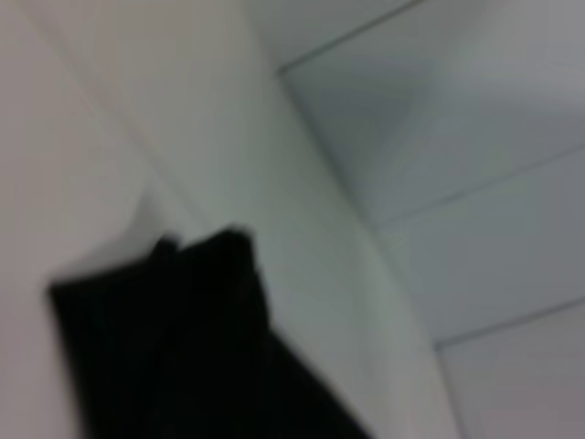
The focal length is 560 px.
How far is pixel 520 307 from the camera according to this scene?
123.4cm

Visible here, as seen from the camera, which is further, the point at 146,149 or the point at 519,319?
the point at 519,319

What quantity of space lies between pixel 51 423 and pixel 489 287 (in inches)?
44.55

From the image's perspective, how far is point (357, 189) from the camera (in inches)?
41.37

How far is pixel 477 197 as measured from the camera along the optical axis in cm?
106.5

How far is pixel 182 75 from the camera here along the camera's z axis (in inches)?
17.75

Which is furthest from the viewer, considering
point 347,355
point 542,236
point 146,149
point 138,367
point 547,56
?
point 542,236

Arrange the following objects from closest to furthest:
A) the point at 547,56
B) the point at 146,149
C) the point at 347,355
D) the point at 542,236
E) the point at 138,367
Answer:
the point at 138,367, the point at 146,149, the point at 347,355, the point at 547,56, the point at 542,236

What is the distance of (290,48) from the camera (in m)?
0.886

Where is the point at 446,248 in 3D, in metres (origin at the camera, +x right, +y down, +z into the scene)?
(0.327, 0.051, 1.138)

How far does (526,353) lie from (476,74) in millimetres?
609

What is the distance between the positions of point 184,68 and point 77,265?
26.1cm

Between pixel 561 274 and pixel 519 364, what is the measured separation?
0.207m

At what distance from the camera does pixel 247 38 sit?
0.720 meters

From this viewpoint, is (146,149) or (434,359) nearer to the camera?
(146,149)

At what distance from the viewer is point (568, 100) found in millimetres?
950

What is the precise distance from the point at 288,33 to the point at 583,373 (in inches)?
33.61

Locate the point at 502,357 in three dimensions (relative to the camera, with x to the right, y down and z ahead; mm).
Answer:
(460, 285, 1196)

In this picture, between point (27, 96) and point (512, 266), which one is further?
point (512, 266)

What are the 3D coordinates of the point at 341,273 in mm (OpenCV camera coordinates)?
(68, 63, 686)

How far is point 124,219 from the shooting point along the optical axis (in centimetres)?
29.2

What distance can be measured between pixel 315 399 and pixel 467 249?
789mm

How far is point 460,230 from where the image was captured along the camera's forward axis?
3.651 ft
